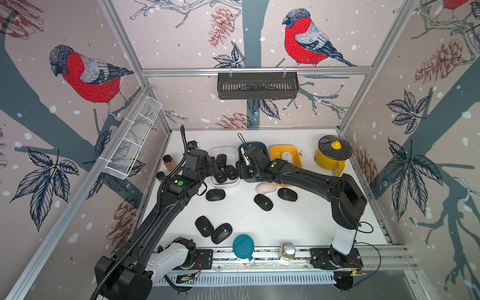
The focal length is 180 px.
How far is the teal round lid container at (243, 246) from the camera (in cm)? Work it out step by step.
Edge pixels: (232, 243), (254, 248)
Physical size ~ 8.7 cm
Size in pixels = sqrt((254 - 232)**2 + (248 - 243)**2) = 23 px
Depth = focal length * physical size / size in pixels = 180 * 8.7 / 23 = 68.1 cm
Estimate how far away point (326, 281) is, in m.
0.702
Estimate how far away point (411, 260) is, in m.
0.749
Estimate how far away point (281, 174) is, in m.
0.599
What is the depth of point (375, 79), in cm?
95.6
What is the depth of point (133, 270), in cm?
38.1
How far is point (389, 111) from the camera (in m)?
0.819
